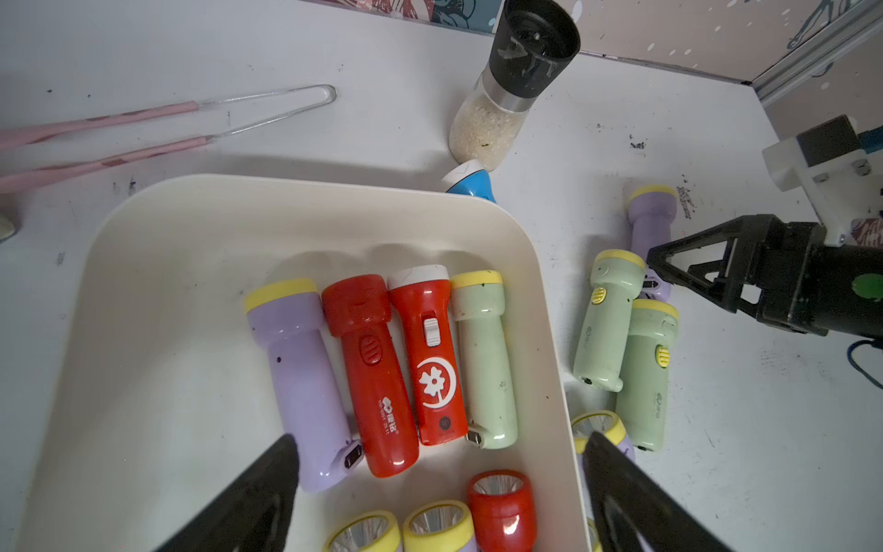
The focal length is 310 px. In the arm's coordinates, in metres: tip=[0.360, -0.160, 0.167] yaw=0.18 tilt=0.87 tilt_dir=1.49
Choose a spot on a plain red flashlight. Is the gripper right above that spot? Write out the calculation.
Plain red flashlight: at (370, 377)
Where the gripper would land: (388, 420)
Error right in the picture ≈ -0.013 m
Error up in the picture ≈ 0.024 m
Picture right, in the arm's axes = (cos(yaw), sin(yaw)) = (cos(0.18), sin(0.18)) = (0.984, 0.179)
Picture up, in the arm's axes = (-sin(yaw), cos(yaw)) = (-0.179, 0.984)
Move = error right × picture right + error up × picture up = -0.013 × (0.984, 0.179) + 0.024 × (-0.179, 0.984) = (-0.017, 0.021) m
Target = tip + move = (0.360, -0.160) + (-0.017, 0.021) = (0.343, -0.139) m
Distance to move = √((-0.017)² + 0.021²) = 0.027 m
Lined up (within 0.02 m)? 0.027 ≥ 0.02, so no
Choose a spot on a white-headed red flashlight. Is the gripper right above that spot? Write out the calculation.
White-headed red flashlight: at (432, 363)
Where the gripper would land: (388, 420)
Error right in the picture ≈ 0.029 m
Error up in the picture ≈ 0.033 m
Picture right, in the arm's axes = (cos(yaw), sin(yaw)) = (cos(0.18), sin(0.18)) = (0.984, 0.179)
Picture up, in the arm's axes = (-sin(yaw), cos(yaw)) = (-0.179, 0.984)
Move = error right × picture right + error up × picture up = 0.029 × (0.984, 0.179) + 0.033 × (-0.179, 0.984) = (0.023, 0.038) m
Target = tip + move = (0.360, -0.160) + (0.023, 0.038) = (0.383, -0.122) m
Distance to move = √(0.023² + 0.038²) = 0.044 m
Lined up (within 0.02 m)? 0.044 ≥ 0.02, so no
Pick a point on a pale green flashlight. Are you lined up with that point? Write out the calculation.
Pale green flashlight: at (485, 363)
Where the gripper would land: (388, 420)
Error right in the picture ≈ 0.069 m
Error up in the picture ≈ 0.034 m
Picture right, in the arm's axes = (cos(yaw), sin(yaw)) = (cos(0.18), sin(0.18)) = (0.984, 0.179)
Picture up, in the arm's axes = (-sin(yaw), cos(yaw)) = (-0.179, 0.984)
Move = error right × picture right + error up × picture up = 0.069 × (0.984, 0.179) + 0.034 × (-0.179, 0.984) = (0.062, 0.046) m
Target = tip + move = (0.360, -0.160) + (0.062, 0.046) = (0.422, -0.114) m
Distance to move = √(0.062² + 0.046²) = 0.077 m
Lined up (within 0.02 m)? 0.077 ≥ 0.02, so no
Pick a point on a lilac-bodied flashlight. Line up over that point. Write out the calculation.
Lilac-bodied flashlight: at (298, 382)
Where the gripper would land: (388, 420)
Error right in the picture ≈ -0.055 m
Error up in the picture ≈ 0.020 m
Picture right, in the arm's axes = (cos(yaw), sin(yaw)) = (cos(0.18), sin(0.18)) = (0.984, 0.179)
Picture up, in the arm's axes = (-sin(yaw), cos(yaw)) = (-0.179, 0.984)
Move = error right × picture right + error up × picture up = -0.055 × (0.984, 0.179) + 0.020 × (-0.179, 0.984) = (-0.058, 0.010) m
Target = tip + move = (0.360, -0.160) + (-0.058, 0.010) = (0.302, -0.150) m
Distance to move = √((-0.058)² + 0.010²) = 0.059 m
Lined up to begin with (within 0.02 m)? 0.059 ≥ 0.02, so no
